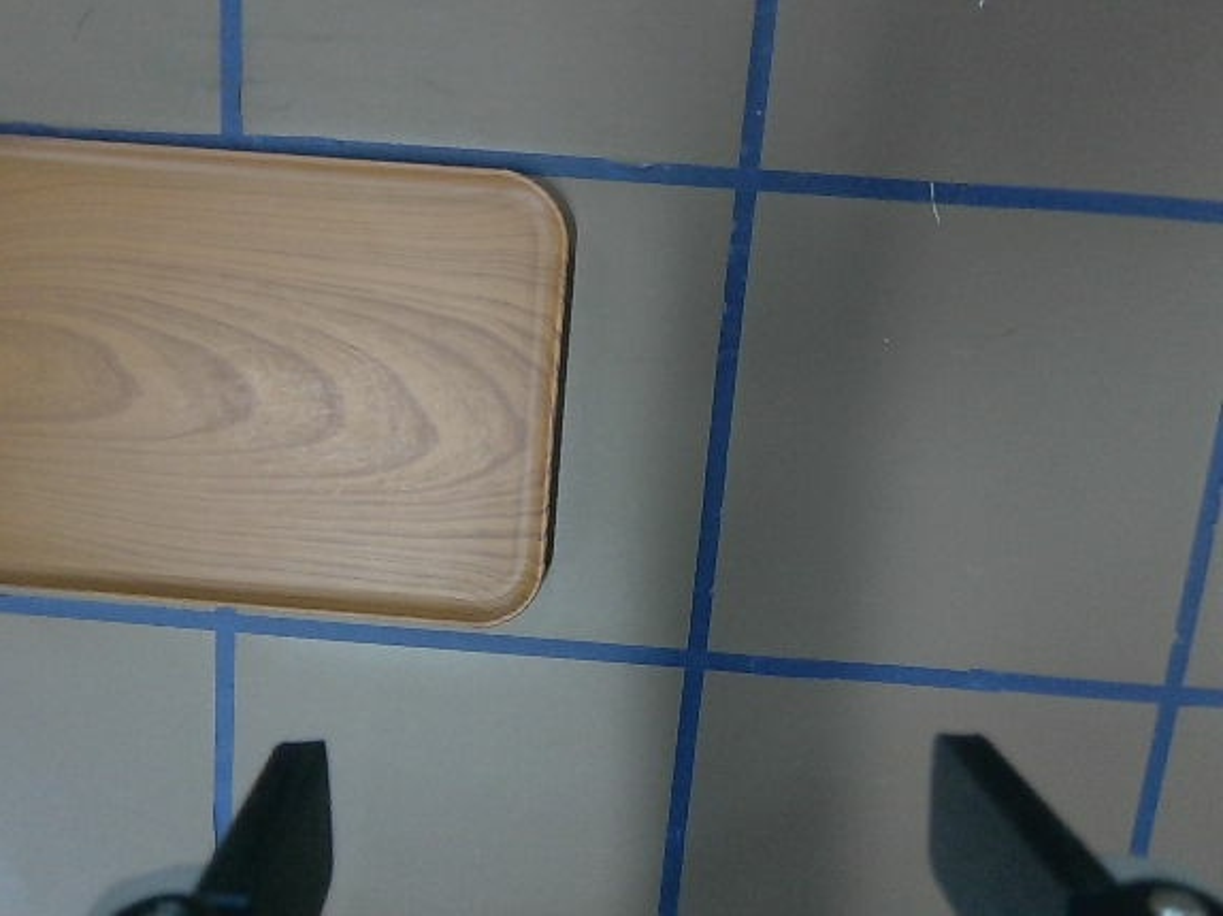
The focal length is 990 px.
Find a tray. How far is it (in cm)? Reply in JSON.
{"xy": [239, 378], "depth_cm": 48.4}
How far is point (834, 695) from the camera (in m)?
0.51
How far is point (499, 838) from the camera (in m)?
0.53
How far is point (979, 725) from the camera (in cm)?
50.8
